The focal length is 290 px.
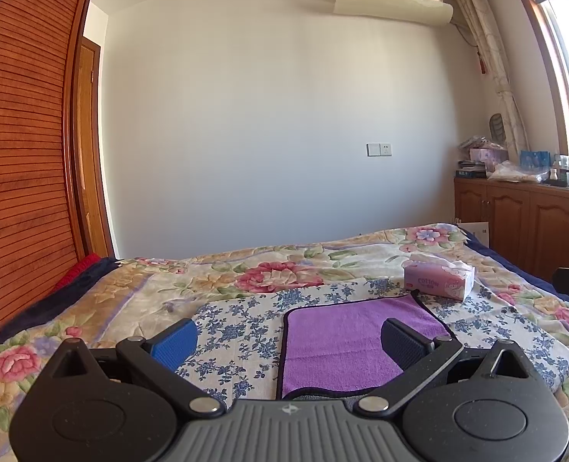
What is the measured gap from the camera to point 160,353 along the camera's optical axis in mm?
99

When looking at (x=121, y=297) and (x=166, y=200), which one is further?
(x=166, y=200)

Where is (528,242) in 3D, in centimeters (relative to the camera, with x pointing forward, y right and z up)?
(110.3, 129.1, -2.8)

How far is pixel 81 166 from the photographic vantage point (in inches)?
60.27

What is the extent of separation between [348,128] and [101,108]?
1.817 meters

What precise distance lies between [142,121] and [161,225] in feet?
2.495

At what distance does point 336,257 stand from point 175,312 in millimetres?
584

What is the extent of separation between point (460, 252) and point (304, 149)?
47.44 inches

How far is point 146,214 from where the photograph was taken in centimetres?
186.3

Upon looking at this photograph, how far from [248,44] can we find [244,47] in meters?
0.039

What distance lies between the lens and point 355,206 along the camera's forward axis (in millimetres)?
1881

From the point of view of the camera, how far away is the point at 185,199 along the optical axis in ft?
6.078

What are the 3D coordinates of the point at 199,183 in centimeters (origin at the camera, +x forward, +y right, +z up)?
(183.4, -56.1, 32.2)

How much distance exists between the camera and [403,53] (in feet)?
5.460

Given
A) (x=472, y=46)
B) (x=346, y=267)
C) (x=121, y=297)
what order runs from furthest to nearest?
(x=472, y=46), (x=346, y=267), (x=121, y=297)

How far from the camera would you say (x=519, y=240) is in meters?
1.180

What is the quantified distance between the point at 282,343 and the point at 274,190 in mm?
1460

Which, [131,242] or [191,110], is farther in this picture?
[131,242]

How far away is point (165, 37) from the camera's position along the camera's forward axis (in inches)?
63.31

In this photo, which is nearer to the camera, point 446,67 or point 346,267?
point 346,267

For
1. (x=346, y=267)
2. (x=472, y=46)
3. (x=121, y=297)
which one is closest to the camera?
(x=121, y=297)

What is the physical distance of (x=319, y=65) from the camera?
1.691m

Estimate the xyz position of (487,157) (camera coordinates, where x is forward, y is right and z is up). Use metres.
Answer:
(1.498, 1.332, 0.517)
